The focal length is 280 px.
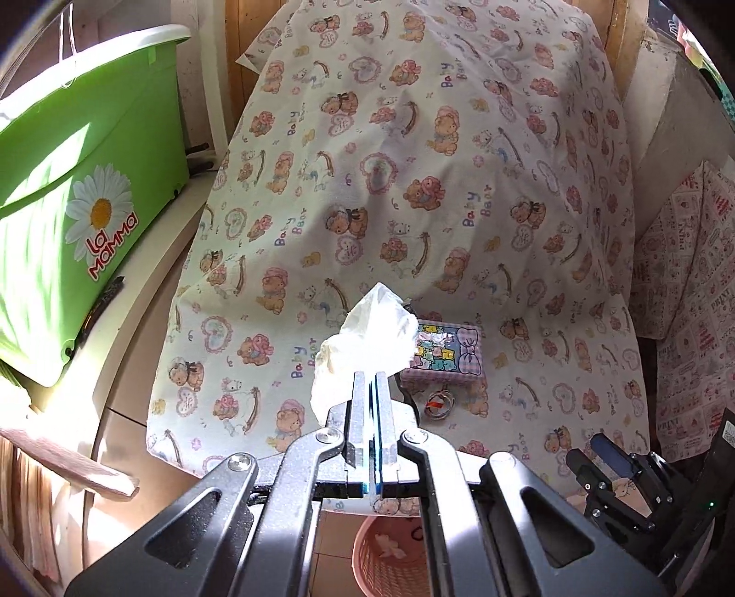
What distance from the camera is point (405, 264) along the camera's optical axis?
0.254 m

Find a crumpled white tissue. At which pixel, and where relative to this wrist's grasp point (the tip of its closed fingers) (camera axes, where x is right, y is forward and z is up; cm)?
(367, 345), offset (0.1, 0.5, 1.6)

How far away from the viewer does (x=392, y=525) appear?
1.549 ft

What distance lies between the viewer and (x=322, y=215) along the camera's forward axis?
0.221m

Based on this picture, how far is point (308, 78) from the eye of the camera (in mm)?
228

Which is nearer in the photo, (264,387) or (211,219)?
(264,387)

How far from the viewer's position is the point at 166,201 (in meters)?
0.325

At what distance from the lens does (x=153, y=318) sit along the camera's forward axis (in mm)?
282

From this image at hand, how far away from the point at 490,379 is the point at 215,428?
0.256 meters

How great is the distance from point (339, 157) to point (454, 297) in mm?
169

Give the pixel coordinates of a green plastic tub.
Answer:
(77,183)

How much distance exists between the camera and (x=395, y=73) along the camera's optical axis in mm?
204

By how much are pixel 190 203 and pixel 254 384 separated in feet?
0.992

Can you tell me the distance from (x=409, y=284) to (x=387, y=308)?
123 mm

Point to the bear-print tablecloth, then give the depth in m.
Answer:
[413,183], 0.215 m

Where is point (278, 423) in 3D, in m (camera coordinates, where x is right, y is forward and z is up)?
(-0.072, 0.211, -0.097)

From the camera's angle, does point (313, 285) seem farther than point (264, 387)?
Yes

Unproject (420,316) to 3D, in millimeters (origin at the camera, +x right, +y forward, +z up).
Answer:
(54, 275, -9)

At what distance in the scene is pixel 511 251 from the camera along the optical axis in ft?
0.794

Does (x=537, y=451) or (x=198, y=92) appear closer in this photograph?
(x=537, y=451)
